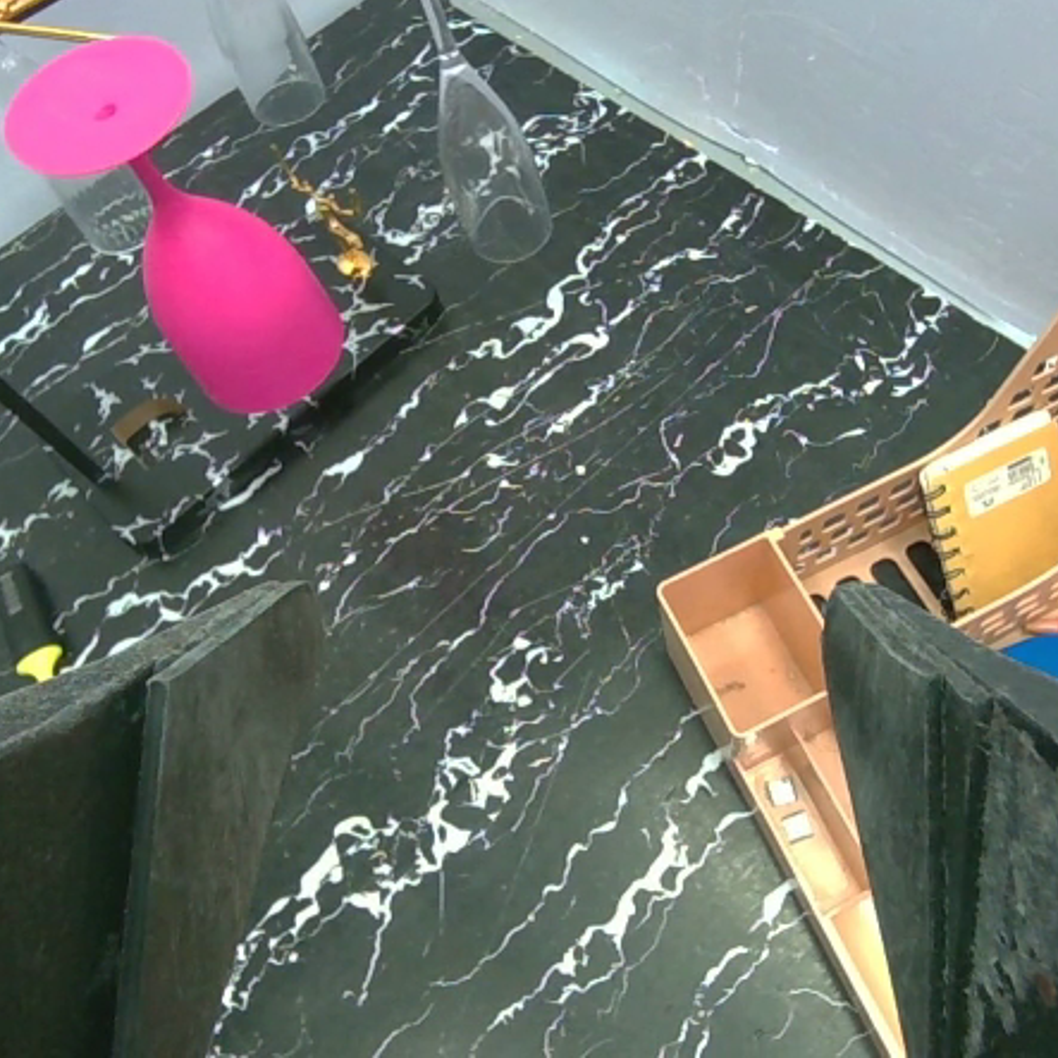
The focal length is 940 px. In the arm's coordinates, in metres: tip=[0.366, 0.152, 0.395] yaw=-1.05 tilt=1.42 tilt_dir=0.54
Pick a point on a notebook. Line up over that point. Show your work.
Notebook: at (997, 495)
Spot straight below the gripper: (670, 904)
Gap right in the picture ≈ 0.179 m
Gap up in the picture ≈ 0.180 m
Picture right, in the arm's axes = (cos(yaw), sin(yaw)) = (cos(-1.05), sin(-1.05)) = (0.498, -0.867)
Picture up, in the arm's axes = (-sin(yaw), cos(yaw)) = (0.867, 0.498)
Move = gap right · picture right + gap up · picture up = 0.179 · (0.498, -0.867) + 0.180 · (0.867, 0.498) = (0.245, -0.066) m
Goal = tip + move = (0.366, 0.152) + (0.245, -0.066) = (0.611, 0.086) m
Length of the move = √(0.245² + (-0.066)²) = 0.254 m
Lined up before the move (within 0.02 m)? 0.254 ≥ 0.02, so no
